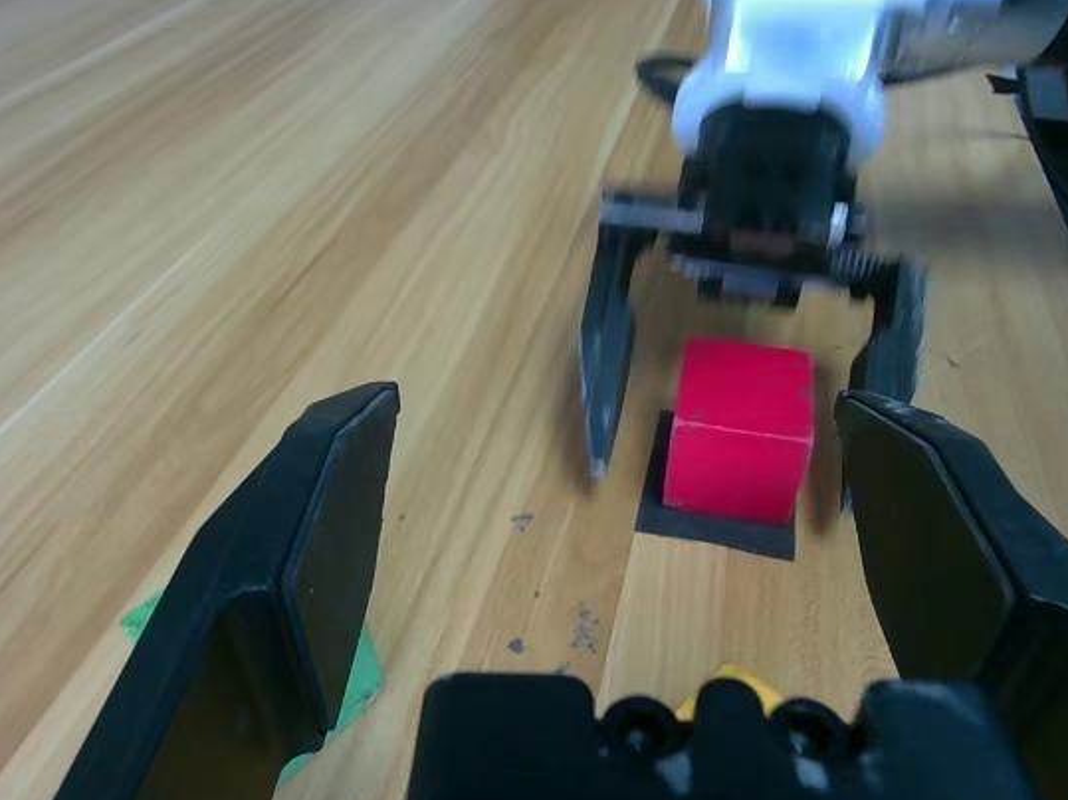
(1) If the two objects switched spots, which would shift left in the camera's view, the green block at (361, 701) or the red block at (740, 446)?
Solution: The red block
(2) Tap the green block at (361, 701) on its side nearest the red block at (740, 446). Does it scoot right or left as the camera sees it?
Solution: Left
